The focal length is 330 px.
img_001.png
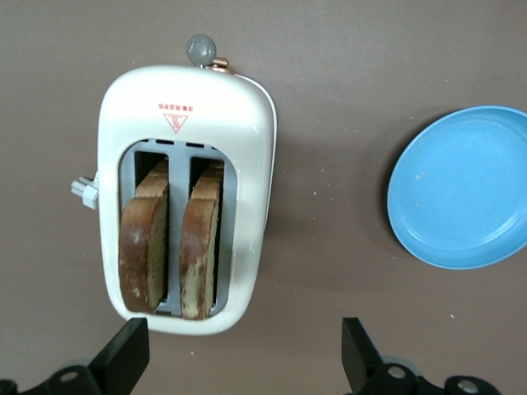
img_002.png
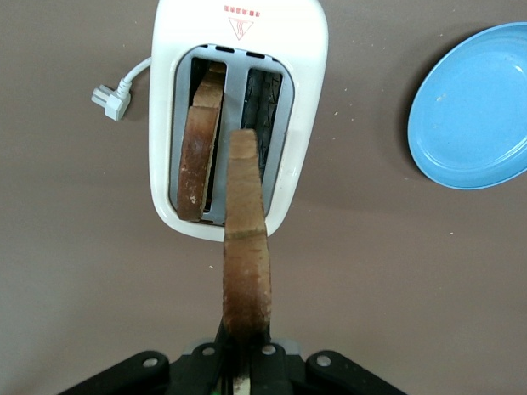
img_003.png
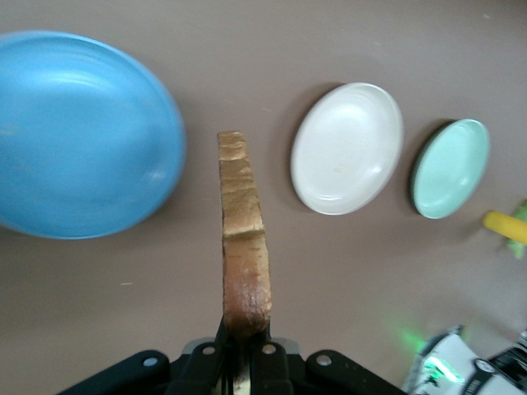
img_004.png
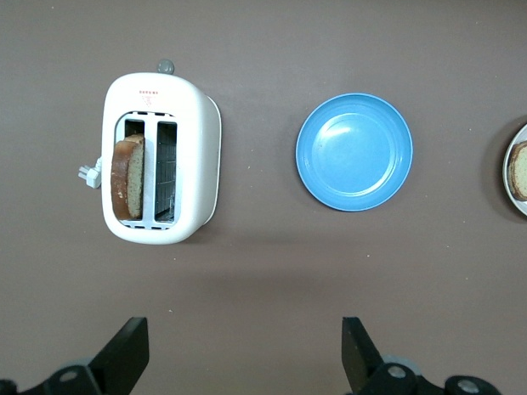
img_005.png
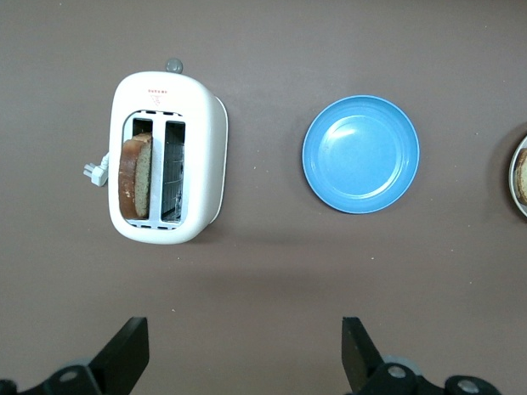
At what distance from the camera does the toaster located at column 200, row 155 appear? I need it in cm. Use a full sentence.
The toaster located at column 200, row 155 appears at a camera distance of 41.6 cm.

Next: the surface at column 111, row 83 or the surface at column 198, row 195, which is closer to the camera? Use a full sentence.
When the surface at column 111, row 83 and the surface at column 198, row 195 are compared by distance to the camera, the closer is the surface at column 198, row 195.

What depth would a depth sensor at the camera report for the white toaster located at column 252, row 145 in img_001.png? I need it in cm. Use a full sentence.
The estimated depth of the white toaster located at column 252, row 145 in img_001.png from the camera is 23.0 cm.

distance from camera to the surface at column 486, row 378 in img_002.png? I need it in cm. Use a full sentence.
The distance between the lens and the surface at column 486, row 378 in img_002.png is 67.4 cm.

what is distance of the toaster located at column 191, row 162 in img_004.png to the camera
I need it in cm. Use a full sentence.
Seen from the camera, the toaster located at column 191, row 162 in img_004.png lies at a depth of 41.7 cm.

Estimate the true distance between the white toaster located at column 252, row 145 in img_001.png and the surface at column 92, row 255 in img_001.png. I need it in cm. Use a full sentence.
The vector from the white toaster located at column 252, row 145 in img_001.png to the surface at column 92, row 255 in img_001.png has a length of 32.9 cm.

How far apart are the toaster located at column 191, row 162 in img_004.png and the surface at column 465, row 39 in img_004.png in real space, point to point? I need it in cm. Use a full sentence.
From the toaster located at column 191, row 162 in img_004.png to the surface at column 465, row 39 in img_004.png it is 50.8 cm.

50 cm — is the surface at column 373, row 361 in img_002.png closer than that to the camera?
no

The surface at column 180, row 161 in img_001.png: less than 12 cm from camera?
no

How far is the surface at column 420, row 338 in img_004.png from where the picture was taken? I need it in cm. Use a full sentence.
The surface at column 420, row 338 in img_004.png appears at a camera distance of 61.5 cm.

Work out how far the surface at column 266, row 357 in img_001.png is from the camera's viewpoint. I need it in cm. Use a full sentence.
Along the camera's viewing axis, the surface at column 266, row 357 in img_001.png is 48.4 cm out.

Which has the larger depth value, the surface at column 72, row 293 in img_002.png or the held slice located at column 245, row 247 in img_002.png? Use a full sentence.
Between the surface at column 72, row 293 in img_002.png and the held slice located at column 245, row 247 in img_002.png, the more distant from the lens is the surface at column 72, row 293 in img_002.png.

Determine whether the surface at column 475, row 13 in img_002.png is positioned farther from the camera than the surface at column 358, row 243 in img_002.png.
no

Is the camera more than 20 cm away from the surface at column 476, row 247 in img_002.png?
yes

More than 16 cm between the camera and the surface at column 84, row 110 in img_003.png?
yes

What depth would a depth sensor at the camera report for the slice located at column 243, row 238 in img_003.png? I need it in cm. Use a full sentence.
The slice located at column 243, row 238 in img_003.png sits 12.4 cm from the camera.

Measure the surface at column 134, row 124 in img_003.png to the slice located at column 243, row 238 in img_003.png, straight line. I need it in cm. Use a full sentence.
The surface at column 134, row 124 in img_003.png and the slice located at column 243, row 238 in img_003.png are 27.1 cm apart.

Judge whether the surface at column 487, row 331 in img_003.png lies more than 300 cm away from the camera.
no

